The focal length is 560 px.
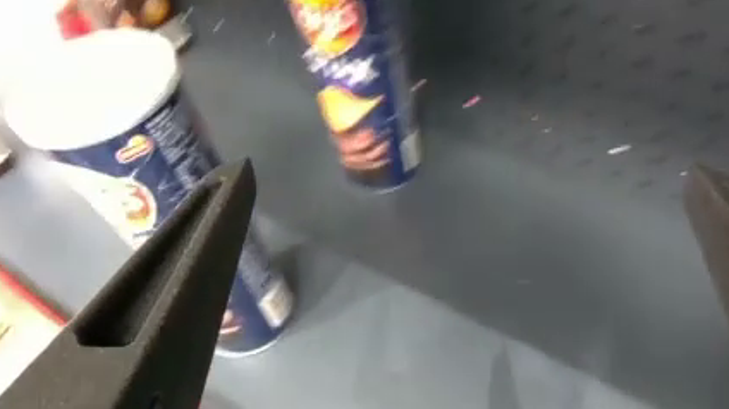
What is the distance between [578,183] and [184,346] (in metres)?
0.418

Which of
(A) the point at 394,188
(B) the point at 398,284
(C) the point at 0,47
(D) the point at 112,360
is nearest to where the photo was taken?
(D) the point at 112,360

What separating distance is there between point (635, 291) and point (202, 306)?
0.359 m

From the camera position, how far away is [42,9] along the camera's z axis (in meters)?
0.664

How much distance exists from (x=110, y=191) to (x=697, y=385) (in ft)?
1.136

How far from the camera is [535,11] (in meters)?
0.397

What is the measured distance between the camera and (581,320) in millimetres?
374

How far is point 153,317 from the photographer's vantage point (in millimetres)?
85

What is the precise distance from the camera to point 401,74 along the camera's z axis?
423mm

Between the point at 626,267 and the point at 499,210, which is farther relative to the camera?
the point at 499,210

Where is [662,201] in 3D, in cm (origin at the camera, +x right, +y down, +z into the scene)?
(23.3, -0.2, 41.4)

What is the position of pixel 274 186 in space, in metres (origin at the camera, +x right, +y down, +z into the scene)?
(-0.079, -0.017, 0.518)

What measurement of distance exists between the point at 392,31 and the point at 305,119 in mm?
200

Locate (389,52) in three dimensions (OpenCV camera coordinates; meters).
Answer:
(0.019, -0.109, 0.399)

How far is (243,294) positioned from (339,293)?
0.318 ft

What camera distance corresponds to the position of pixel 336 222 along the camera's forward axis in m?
0.476

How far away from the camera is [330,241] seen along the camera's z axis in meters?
0.464

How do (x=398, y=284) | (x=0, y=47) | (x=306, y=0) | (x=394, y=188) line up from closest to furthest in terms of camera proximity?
1. (x=306, y=0)
2. (x=398, y=284)
3. (x=394, y=188)
4. (x=0, y=47)

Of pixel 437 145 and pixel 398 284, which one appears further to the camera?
pixel 437 145

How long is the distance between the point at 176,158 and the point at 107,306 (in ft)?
0.631

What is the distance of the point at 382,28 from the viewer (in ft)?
1.254

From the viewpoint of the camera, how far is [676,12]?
332mm

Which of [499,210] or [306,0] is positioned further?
[499,210]
